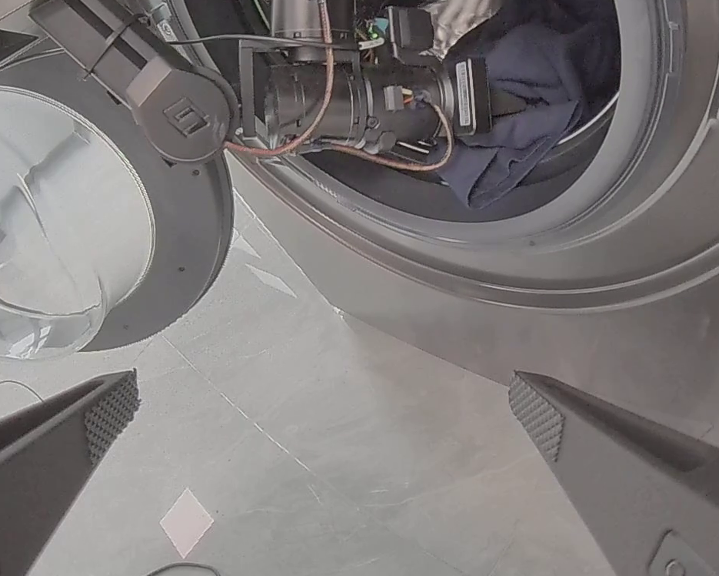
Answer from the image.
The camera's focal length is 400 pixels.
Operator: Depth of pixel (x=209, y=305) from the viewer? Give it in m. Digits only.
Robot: 0.898
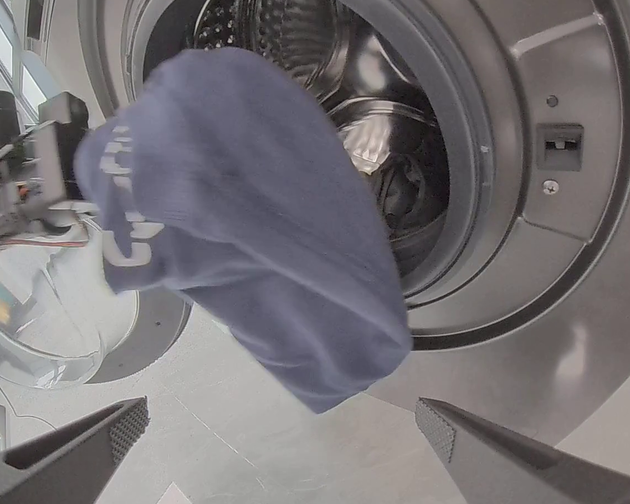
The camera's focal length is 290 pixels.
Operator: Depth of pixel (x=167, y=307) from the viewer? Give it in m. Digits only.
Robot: 0.386
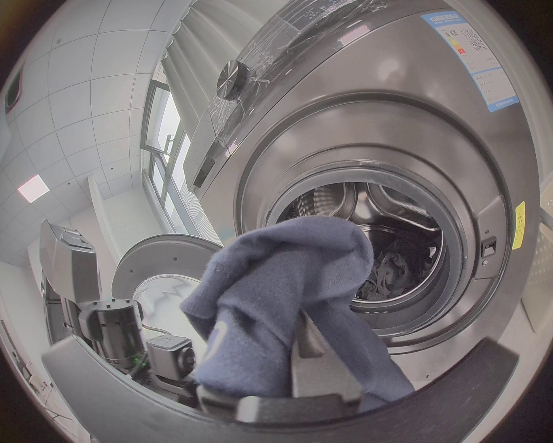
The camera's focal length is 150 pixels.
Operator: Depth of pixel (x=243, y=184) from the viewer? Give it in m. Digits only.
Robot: 0.247
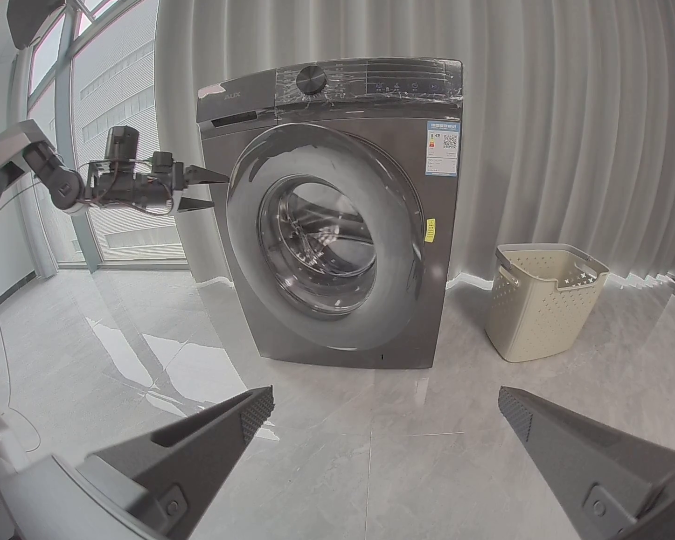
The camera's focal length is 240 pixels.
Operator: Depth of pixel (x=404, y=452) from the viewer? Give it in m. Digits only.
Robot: 0.505
